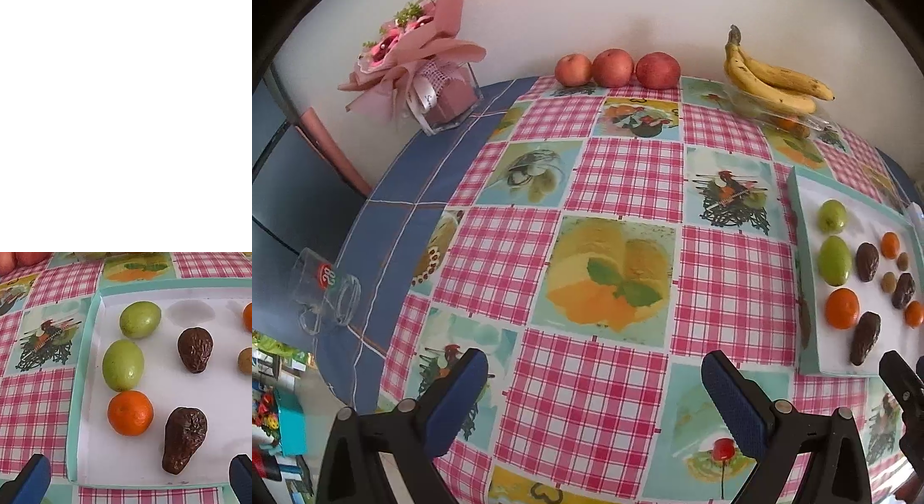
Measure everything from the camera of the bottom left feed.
Tell me if the orange located at (130, 413) would slide into a 2 centimeters opening without touching the sides. True or false?
False

Please tell me whether the wrinkled dark fruit located at (184, 439) or the tray located at (78, 397) is farther from the camera.
The tray lies farther out.

What's the depth to the orange located at (130, 413)? Round it.
It's 18 centimeters away.

